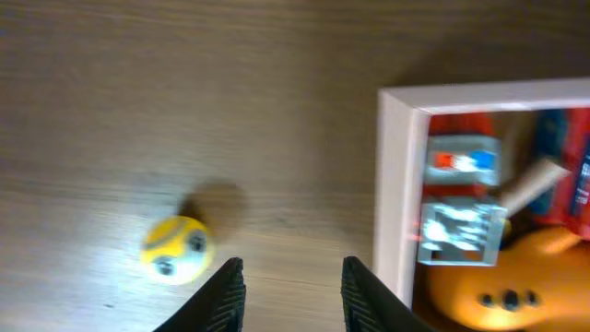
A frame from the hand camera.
After a horizontal mirror of the image, is the orange toy @ x=527, y=294 found to the left or right of the small yellow ball toy @ x=177, y=245?

left

In image terms, which way, right or left, should the gripper shift to go from the orange toy @ x=527, y=294 over to the small yellow ball toy @ x=177, y=245?

left

